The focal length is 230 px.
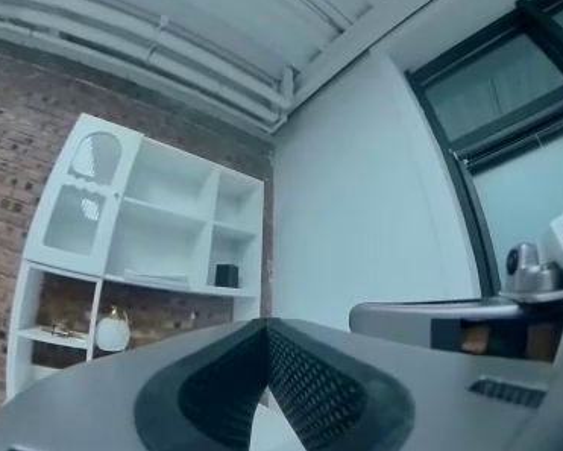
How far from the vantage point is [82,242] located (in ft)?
2.148

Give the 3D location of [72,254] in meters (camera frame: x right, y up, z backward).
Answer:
(-0.716, -0.114, -0.614)

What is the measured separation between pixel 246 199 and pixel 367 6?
1.545 metres

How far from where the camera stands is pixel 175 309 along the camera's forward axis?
1.088 m

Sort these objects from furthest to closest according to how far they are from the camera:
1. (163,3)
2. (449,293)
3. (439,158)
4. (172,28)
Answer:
(172,28), (163,3), (439,158), (449,293)

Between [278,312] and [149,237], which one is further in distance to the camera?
[278,312]

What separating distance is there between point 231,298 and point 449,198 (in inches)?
47.11

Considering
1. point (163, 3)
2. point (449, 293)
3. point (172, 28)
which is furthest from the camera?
point (172, 28)

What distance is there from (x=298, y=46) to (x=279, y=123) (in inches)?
23.73

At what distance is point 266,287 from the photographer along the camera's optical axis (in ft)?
4.892

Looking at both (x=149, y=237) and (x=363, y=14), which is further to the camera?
(x=363, y=14)

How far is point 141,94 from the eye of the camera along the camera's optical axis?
123.1 centimetres

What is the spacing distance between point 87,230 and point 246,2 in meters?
1.589

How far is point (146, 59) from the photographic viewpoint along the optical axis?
1.024 m

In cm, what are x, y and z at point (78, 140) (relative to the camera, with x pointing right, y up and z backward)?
(-81.8, 33.3, -68.8)

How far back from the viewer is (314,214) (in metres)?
1.381

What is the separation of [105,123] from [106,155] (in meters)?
0.159

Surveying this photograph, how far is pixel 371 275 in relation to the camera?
102.7 cm

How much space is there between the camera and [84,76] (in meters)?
0.978

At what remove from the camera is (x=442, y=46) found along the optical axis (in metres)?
1.105

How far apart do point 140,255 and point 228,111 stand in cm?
121.1

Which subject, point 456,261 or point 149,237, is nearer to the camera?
point 456,261

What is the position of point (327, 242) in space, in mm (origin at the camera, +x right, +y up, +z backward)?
(252, -93, -1270)
